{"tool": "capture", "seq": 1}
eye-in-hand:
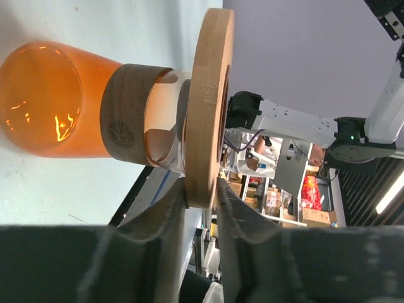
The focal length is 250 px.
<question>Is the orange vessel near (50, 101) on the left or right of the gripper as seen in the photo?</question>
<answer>left</answer>
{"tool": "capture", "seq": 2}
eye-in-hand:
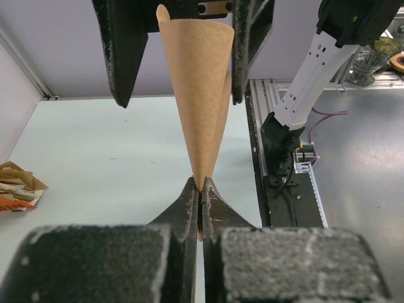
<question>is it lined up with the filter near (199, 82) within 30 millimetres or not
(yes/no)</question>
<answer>no</answer>
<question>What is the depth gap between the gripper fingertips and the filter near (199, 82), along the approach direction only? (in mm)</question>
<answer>16 millimetres</answer>
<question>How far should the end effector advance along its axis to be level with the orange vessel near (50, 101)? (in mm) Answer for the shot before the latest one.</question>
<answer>45 millimetres</answer>
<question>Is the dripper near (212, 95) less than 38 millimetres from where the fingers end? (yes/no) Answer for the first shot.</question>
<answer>no</answer>
